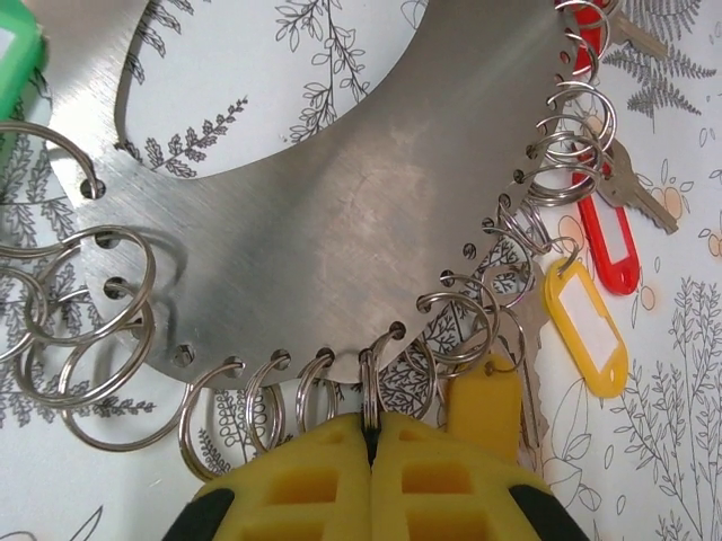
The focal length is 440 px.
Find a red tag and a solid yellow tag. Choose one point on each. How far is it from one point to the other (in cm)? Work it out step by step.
Red tag: pixel (605, 222), depth ≈ 15.0 cm
Solid yellow tag: pixel (582, 320), depth ≈ 13.6 cm
Offset in the image plane ≈ 3.5 cm
Depth offset = 15.0 − 13.6 = 1.4 cm
Distance = √(offset in the image plane² + depth offset²) = √(3.5² + 1.4²) = 3.8 cm
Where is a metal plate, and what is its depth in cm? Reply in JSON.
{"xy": [299, 250], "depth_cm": 9.7}
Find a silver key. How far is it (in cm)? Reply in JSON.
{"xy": [623, 191], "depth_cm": 15.2}
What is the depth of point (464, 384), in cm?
11.4
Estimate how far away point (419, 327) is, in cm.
10.5
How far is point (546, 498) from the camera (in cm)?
6.0
